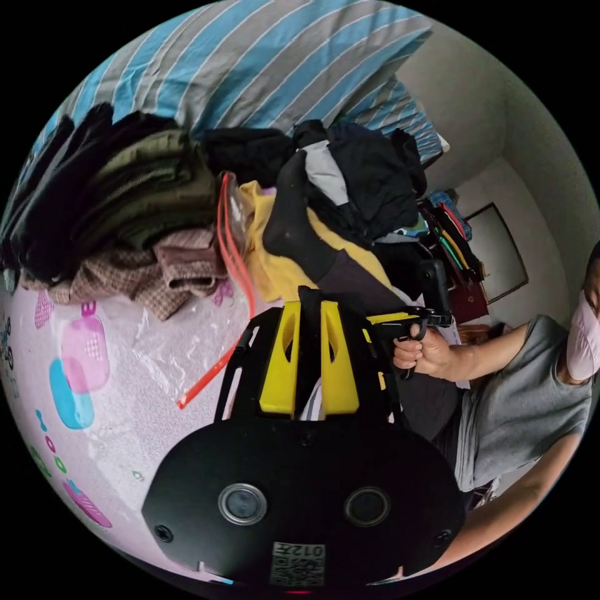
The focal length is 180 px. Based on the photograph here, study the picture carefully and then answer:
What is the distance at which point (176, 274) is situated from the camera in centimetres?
24.2

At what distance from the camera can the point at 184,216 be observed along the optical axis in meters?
0.275

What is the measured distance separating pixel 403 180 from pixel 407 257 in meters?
0.369

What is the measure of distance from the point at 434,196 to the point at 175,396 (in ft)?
15.040

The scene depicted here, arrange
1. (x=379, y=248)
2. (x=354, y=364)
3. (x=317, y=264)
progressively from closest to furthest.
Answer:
(x=354, y=364) < (x=317, y=264) < (x=379, y=248)

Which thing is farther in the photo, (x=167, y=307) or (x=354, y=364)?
(x=167, y=307)

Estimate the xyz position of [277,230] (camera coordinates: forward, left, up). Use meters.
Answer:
(0.413, 0.067, 0.185)

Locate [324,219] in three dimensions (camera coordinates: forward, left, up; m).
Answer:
(0.571, -0.071, 0.297)

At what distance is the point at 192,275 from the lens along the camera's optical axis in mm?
262

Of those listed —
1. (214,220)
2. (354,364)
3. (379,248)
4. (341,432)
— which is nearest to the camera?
(341,432)

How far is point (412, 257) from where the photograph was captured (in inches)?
30.06

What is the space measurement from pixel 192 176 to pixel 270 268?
0.281 meters

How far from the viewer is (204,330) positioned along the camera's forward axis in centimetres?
32.6

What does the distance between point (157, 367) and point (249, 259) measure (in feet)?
1.073

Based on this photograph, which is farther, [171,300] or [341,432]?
[171,300]

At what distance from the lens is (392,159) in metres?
0.550

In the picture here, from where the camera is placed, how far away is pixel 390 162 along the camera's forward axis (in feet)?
1.824

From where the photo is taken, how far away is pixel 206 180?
0.272 metres

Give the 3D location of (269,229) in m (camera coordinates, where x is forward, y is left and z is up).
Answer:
(0.422, 0.088, 0.194)

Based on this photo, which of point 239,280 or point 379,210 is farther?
point 379,210

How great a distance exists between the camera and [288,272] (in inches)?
17.57

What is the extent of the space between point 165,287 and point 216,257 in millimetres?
116

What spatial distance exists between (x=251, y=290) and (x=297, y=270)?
13.5 centimetres
